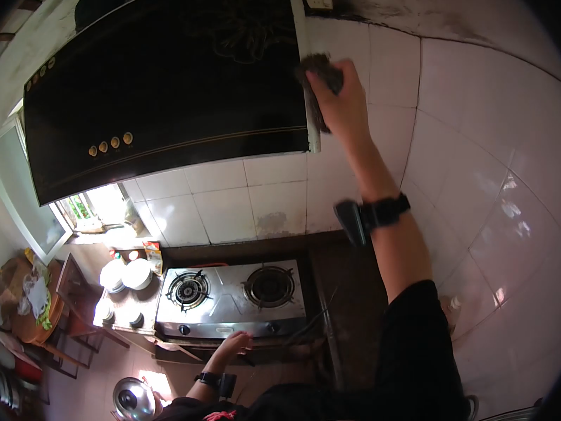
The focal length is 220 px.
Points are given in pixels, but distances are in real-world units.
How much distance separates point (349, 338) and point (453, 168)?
79.1 centimetres

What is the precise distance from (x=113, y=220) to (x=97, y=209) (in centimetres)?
17.3

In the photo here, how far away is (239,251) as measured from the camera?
3.826 ft

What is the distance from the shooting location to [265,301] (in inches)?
35.85

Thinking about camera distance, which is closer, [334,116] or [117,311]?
[334,116]

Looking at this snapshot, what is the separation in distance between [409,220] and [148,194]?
100.8 centimetres

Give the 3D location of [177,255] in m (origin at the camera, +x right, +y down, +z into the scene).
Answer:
(-0.592, 0.256, 1.130)

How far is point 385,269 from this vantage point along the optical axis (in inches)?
11.40

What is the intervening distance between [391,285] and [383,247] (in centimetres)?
6.2

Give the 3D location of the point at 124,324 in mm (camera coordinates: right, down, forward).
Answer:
(-792, 586, 782)

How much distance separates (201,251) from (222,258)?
0.417 ft

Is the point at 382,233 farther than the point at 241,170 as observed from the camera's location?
No

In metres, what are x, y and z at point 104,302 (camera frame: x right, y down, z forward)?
(-1.039, 0.545, 0.882)

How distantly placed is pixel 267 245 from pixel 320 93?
971 millimetres

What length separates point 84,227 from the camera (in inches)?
43.89

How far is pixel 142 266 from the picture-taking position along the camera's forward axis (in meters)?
1.00

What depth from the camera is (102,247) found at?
3.633ft

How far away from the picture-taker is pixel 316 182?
3.008 feet

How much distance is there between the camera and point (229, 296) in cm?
94.3

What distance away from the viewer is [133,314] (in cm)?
82.9
